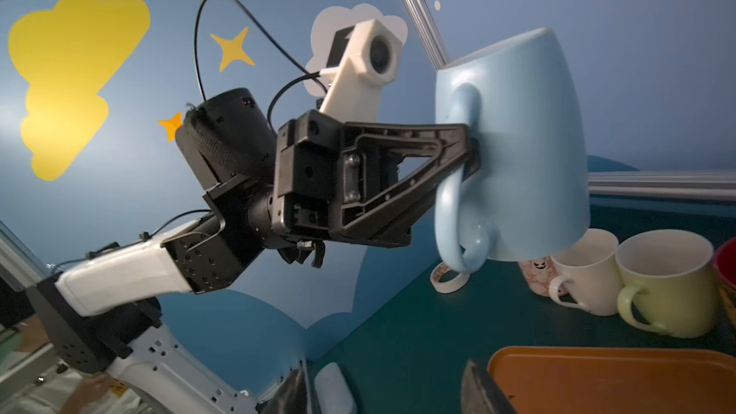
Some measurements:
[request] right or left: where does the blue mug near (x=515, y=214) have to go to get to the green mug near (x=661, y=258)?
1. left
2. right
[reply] 2
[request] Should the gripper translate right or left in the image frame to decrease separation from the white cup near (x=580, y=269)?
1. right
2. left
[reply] 1
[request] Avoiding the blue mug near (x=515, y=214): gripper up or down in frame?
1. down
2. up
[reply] 1
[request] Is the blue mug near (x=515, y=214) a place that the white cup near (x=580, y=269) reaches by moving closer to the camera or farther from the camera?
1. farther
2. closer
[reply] 2
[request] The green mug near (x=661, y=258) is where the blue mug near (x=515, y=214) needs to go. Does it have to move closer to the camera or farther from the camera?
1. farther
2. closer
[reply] 1
